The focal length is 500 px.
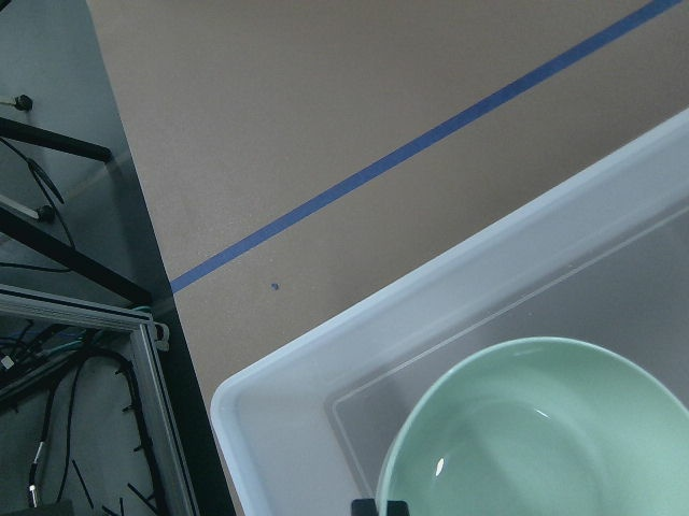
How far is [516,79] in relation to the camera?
1.039 feet

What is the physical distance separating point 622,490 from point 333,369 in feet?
0.482

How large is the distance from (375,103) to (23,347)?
1242 millimetres

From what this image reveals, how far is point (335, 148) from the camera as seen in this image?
351 mm

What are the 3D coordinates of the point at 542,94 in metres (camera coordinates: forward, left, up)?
(0.309, -0.122, 0.103)

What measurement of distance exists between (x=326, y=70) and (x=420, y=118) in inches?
3.38

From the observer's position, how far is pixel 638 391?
20.2 centimetres

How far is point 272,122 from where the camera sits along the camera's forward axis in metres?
0.375

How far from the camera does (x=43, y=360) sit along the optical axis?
1.247m

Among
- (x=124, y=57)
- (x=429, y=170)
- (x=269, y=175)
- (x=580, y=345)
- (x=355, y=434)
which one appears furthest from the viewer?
(x=124, y=57)

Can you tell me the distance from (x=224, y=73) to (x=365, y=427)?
0.960ft

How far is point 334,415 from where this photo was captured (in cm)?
30.5

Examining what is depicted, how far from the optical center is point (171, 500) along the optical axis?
107.4 centimetres

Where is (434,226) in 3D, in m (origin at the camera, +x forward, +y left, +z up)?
(0.313, -0.056, 0.022)

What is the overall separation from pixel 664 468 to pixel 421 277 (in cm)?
12.4

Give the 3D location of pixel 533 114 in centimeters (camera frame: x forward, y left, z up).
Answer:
(30.8, -11.6, 9.0)

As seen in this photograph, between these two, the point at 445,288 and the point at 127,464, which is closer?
the point at 445,288

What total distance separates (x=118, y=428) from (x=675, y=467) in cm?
120.3

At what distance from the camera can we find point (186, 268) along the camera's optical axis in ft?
1.220

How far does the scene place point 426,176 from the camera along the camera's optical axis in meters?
0.323

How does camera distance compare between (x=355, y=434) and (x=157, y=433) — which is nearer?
(x=355, y=434)

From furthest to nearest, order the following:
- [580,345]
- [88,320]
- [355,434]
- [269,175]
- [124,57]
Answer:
[88,320] → [124,57] → [269,175] → [355,434] → [580,345]
